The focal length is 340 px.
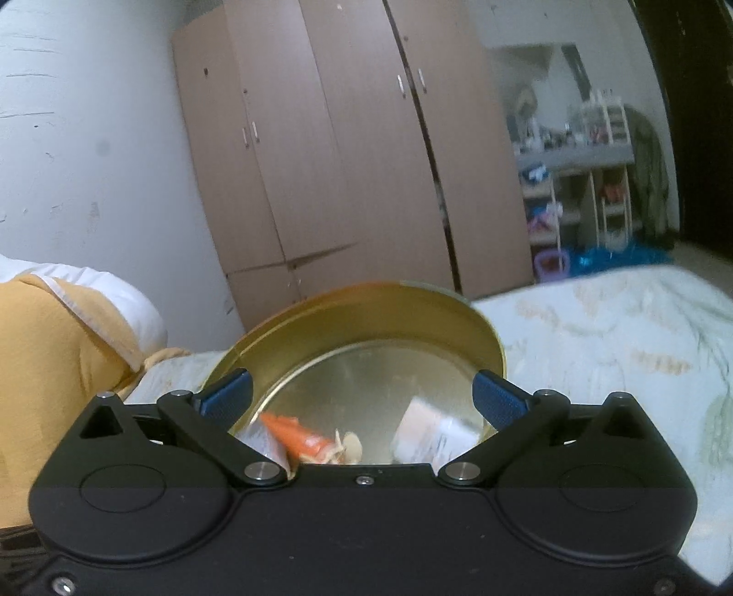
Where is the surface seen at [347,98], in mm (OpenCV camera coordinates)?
(-73, -887, 1416)

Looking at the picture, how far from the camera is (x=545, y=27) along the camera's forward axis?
157.5 cm

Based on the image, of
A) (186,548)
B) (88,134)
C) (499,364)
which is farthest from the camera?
(88,134)

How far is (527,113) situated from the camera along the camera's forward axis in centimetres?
182.3

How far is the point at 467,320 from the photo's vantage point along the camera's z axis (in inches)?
11.99

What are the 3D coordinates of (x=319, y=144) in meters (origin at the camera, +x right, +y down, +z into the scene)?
(-0.207, -0.685, 1.512)

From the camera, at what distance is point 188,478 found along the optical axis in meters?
0.048

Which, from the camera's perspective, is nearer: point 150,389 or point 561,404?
point 561,404

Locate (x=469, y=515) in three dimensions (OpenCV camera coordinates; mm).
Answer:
(17, 36, 43)

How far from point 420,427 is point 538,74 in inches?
94.77

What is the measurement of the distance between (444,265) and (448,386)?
133.6 cm

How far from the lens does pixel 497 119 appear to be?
133.2cm

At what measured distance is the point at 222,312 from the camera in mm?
1790

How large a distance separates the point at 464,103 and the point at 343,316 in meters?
1.361

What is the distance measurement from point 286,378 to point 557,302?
0.342 meters

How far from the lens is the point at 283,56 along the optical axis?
1.383 metres

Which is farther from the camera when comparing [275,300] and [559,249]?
[275,300]

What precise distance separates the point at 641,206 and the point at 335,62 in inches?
81.67

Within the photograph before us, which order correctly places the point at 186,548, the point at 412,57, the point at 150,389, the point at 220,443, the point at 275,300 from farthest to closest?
the point at 275,300
the point at 412,57
the point at 150,389
the point at 220,443
the point at 186,548

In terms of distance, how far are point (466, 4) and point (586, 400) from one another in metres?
1.737

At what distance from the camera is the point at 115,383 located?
1.496 feet

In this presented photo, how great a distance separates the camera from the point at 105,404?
0.069 metres

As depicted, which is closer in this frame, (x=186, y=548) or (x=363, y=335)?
(x=186, y=548)
